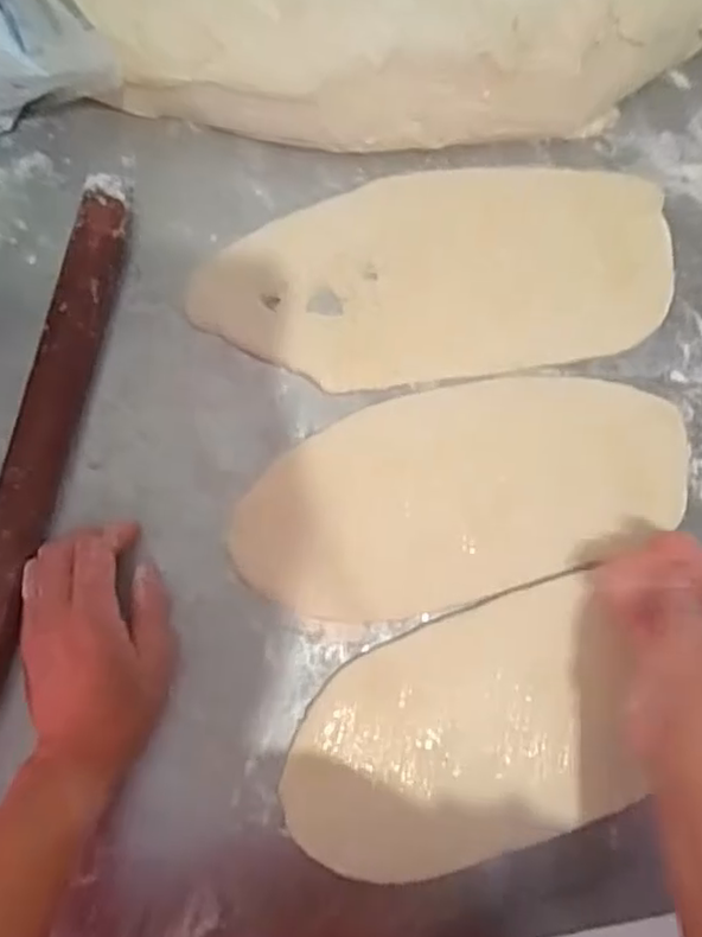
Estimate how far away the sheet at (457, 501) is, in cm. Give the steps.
Edge pixels: (236, 565), (681, 416)
True span ≈ 29.3 cm
Apparent span = √((681 - 236)² + (565 - 416)²) = 469 px
Focal length ≈ 780 px
Distance from the camera = focal length × true span / apparent span = 780 × 29.3 / 469 = 48.7 cm
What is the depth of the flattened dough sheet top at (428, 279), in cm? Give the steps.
Edge pixels: (185, 310), (671, 245)
True span ≈ 31.2 cm
Apparent span = √((671 - 185)² + (310 - 245)²) = 490 px
Distance from the camera = focal length × true span / apparent span = 780 × 31.2 / 490 = 49.7 cm
